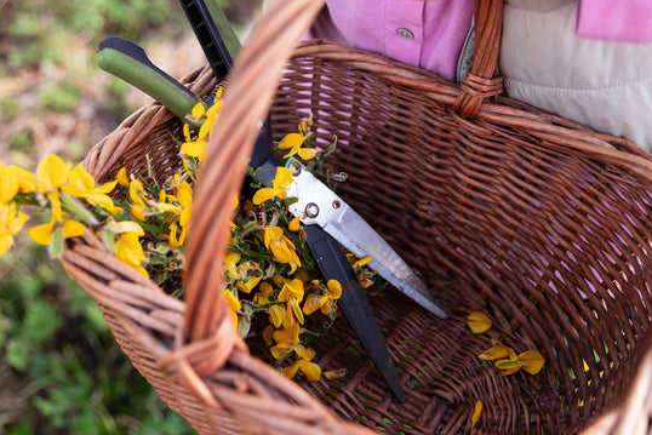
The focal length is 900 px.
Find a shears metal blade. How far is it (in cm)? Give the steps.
Location: (354, 234)
Endpoints: (289, 166), (445, 315)
Apparent size = sqrt((445 - 289)^2 + (315 - 166)^2) = 216 px
Physical size: about 13.6 cm
Distance from the camera = focal length * physical size / apparent size = 900 * 13.6 / 216 = 56.7 cm
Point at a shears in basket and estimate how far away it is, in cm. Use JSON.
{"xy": [306, 187], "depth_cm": 55.7}
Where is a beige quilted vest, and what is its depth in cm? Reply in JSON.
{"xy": [556, 59], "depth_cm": 53.0}
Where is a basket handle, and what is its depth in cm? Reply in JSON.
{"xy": [262, 91], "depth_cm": 39.7}
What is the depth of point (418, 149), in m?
0.63
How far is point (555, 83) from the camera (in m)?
0.54
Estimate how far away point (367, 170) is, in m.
0.67
